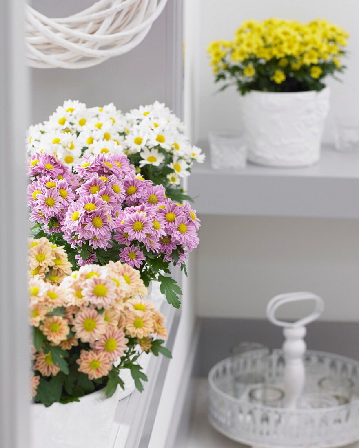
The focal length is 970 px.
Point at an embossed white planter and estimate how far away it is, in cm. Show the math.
Position in the image: (285, 126)
Endpoints: (247, 133), (324, 119)
Span in pixels = √((324 − 247)² + (133 − 119)²) = 78 px
Real span ≈ 13.5 cm
Distance = focal length × real span / span in pixels = 970 × 13.5 / 78 = 167.9 cm
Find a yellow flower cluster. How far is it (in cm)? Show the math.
Position in the image: (280, 47)
Endpoints: (210, 54), (346, 42)
Span in pixels = √((346 − 210)² + (54 − 42)²) = 137 px
Real span ≈ 23.1 cm
Distance = focal length × real span / span in pixels = 970 × 23.1 / 137 = 163.6 cm
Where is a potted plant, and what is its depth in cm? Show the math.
Position in the image: (282, 84)
Endpoints: (278, 18), (286, 165)
Span in pixels = √((286 − 278)² + (165 − 18)²) = 147 px
Real span ≈ 25.1 cm
Distance = focal length × real span / span in pixels = 970 × 25.1 / 147 = 165.6 cm
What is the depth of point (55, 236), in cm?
111.7
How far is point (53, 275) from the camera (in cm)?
101.0
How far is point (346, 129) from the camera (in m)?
1.78
